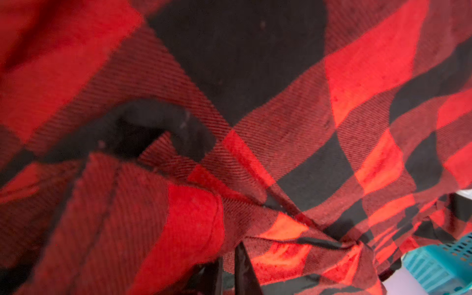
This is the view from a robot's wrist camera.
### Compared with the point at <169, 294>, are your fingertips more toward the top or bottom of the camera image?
top

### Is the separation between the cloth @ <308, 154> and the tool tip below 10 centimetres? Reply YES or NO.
YES

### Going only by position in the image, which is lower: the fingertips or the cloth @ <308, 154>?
the fingertips

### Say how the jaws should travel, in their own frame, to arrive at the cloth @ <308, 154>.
right: 3.9 centimetres / up: 5.2 centimetres / forward: 0.9 centimetres

